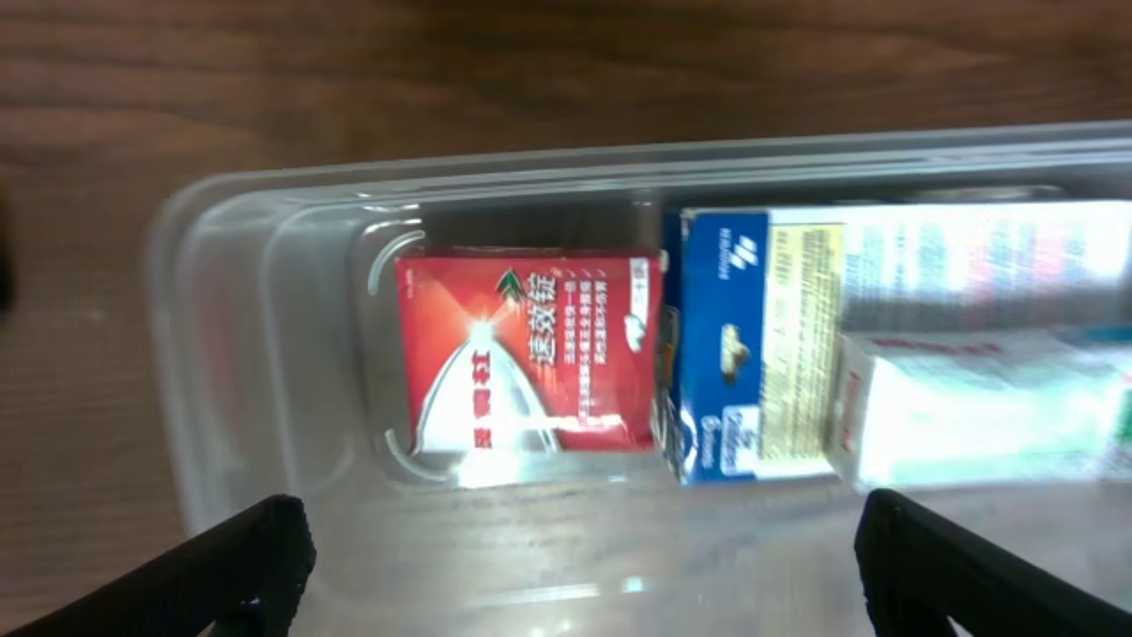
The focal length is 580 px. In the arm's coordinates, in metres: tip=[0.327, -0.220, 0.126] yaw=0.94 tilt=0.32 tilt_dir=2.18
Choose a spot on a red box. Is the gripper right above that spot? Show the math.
Red box: at (527, 328)
Going straight down, the gripper lands at: (536, 375)
Gap right in the image ~ -0.002 m
Gap up in the image ~ 0.017 m
Image right, in the arm's axes = (cos(yaw), sin(yaw)) = (cos(0.94), sin(0.94)) = (0.590, 0.808)
Image up, in the arm's axes = (-sin(yaw), cos(yaw)) = (-0.808, 0.590)
Move = gap right * image right + gap up * image up = -0.002 * (0.590, 0.808) + 0.017 * (-0.808, 0.590) = (-0.015, 0.008) m
New position = tip + move = (0.327, -0.220) + (-0.015, 0.008) = (0.312, -0.212) m
Distance to move = sqrt((-0.015)**2 + 0.008**2) = 0.017 m
Lined up (within 0.02 m)? 0.017 < 0.02, so yes
